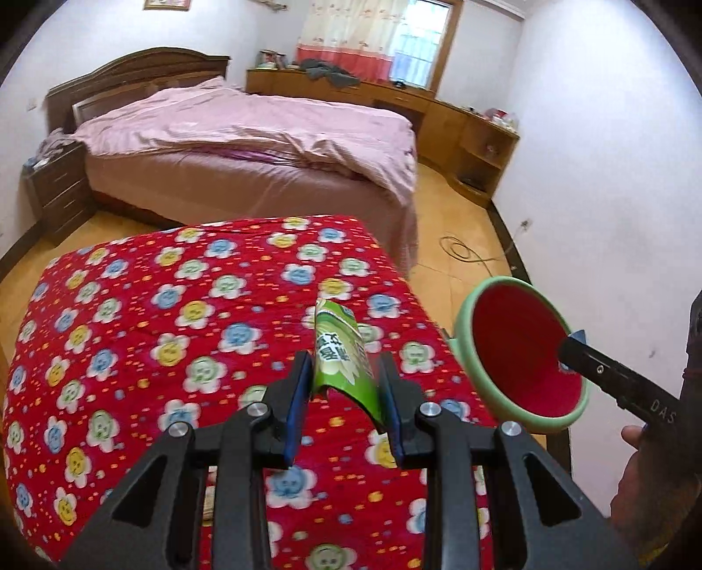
(1) What depth would a depth sensor at the camera report for the bin located at column 518, row 351 in metres? Round it. Digits only.
Solution: 0.43
(2) Need the farther of the green snack wrapper located at column 345, row 355 and the red flowered quilt located at column 145, row 333 from the camera.
Solution: red flowered quilt
(3) Tell me how far into the scene the pink cover located at column 263, row 132 sits, measured from the camera. (in metres) Round it. Digits only.
Solution: 0.85
(4) Q: distance between the pink cover located at column 263, row 132 and the red flowered quilt located at column 145, row 333 in metres? Round it. Digits only.
Solution: 0.91
